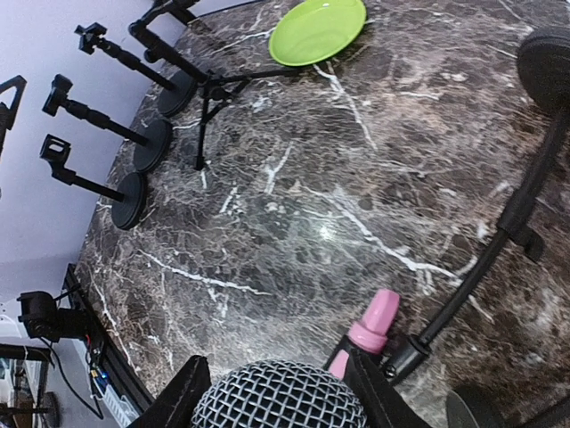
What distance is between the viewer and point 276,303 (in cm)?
31.3

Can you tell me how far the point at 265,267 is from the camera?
1.089 ft

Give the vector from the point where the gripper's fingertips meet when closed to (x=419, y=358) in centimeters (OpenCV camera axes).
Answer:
(10.5, 5.4, 9.7)

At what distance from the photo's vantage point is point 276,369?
0.08m

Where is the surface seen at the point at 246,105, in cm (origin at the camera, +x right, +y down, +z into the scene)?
(-4.4, -15.9, 42.4)

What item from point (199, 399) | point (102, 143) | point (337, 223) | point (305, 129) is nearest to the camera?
point (199, 399)

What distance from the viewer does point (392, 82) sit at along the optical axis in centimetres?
30.4

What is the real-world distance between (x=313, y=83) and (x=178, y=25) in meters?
0.56

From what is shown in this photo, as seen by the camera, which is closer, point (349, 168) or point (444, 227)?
point (444, 227)

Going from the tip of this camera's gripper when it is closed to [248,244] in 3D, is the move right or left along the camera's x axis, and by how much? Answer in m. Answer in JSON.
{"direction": "left", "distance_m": 0.033}

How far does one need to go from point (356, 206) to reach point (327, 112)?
12.3 centimetres

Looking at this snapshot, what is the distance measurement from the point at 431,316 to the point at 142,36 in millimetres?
419

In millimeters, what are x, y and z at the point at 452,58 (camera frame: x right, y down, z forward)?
(195, -173, 269)

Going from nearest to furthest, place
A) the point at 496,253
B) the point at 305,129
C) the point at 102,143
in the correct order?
1. the point at 496,253
2. the point at 305,129
3. the point at 102,143

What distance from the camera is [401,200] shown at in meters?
0.27

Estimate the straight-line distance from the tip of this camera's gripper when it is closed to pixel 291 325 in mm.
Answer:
212

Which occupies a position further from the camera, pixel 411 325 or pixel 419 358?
pixel 411 325

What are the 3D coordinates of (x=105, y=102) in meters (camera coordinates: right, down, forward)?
(-0.412, -0.268, 0.622)

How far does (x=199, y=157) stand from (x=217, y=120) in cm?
6.8

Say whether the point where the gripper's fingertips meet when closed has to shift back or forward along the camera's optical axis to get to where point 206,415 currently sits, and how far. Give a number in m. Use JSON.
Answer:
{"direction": "back", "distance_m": 0.032}

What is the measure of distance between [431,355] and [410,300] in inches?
2.06

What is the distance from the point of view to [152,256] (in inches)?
17.84

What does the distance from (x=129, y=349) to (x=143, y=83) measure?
2.024 ft

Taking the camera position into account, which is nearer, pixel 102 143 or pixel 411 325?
pixel 411 325

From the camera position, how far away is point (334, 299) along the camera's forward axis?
0.917 feet

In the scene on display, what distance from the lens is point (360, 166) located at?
0.30 m

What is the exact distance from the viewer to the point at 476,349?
0.20 metres
